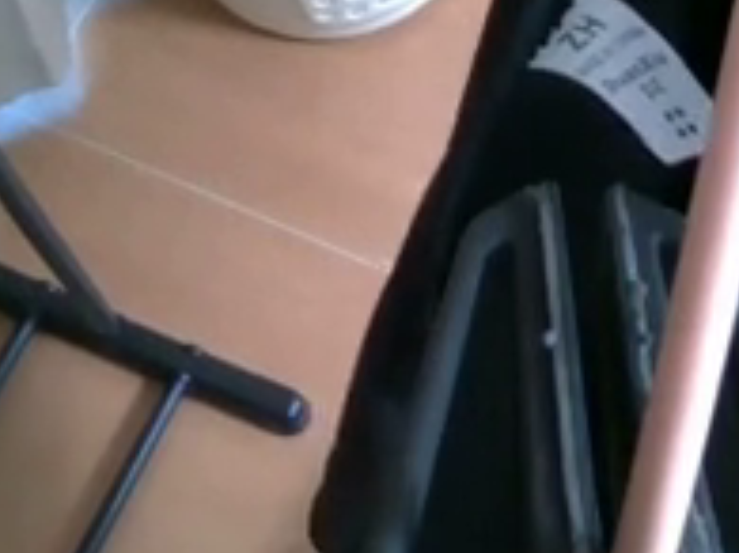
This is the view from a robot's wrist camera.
Operator: How far does the spot at pixel 36,467 lie from the point of view of this shot in m?
Robot: Roughly 1.2 m.
Operator: From the camera, how far is the spot at pixel 111,513 in m?
Robot: About 1.2 m from the camera.
Operator: The spot at pixel 361,160 from the spot at pixel 233,482, distance in m?
Robot: Close to 0.4 m.
Operator: How far off is the spot at pixel 233,482 from whoever took this picture in m?
Robot: 1.2 m from the camera.
Operator: Let me check the distance from the spot at pixel 111,513 to the spot at pixel 278,263. I need it in m.
Robot: It's about 0.3 m.
Operator: I'm wondering how far the spot at pixel 36,467 is from the spot at pixel 180,134. I need it in m.
Robot: Approximately 0.4 m.
Operator: Give the depth of the spot at pixel 180,134 relative to the camera. I need it in m.
Robot: I'd say 1.4 m.
